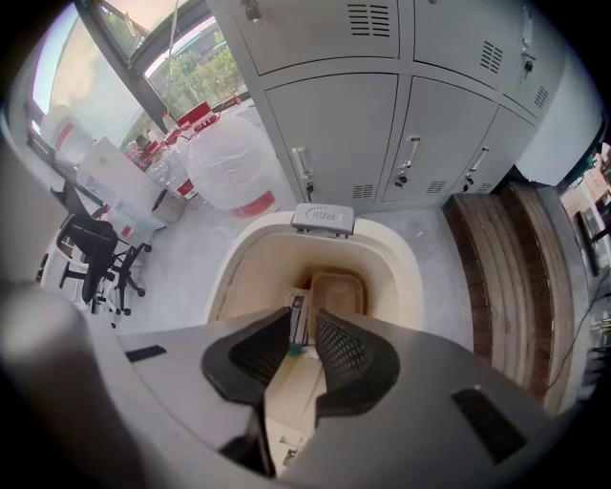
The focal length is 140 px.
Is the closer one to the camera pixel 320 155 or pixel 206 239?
pixel 320 155

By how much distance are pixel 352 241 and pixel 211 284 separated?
2.395 ft

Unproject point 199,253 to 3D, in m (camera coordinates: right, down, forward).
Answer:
(-0.613, 0.087, 0.710)

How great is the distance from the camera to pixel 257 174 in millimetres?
344

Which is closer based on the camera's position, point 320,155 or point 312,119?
point 312,119

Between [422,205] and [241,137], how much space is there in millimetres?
686

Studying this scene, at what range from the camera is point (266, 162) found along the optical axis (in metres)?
0.352

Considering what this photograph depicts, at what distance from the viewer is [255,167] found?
32.9 centimetres

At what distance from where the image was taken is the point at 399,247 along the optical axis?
0.408 feet

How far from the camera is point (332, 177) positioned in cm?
41.0

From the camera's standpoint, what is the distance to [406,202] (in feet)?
1.628

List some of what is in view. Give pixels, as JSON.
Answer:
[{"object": "container", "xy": [337, 294]}]

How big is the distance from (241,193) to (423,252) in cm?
65.9

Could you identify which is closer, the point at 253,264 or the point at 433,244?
the point at 253,264

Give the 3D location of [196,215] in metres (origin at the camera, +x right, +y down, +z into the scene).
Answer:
(-0.768, -0.161, 0.856)

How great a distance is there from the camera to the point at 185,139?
25.3 centimetres

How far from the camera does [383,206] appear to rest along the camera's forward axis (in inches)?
20.71

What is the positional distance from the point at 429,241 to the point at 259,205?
2.126ft
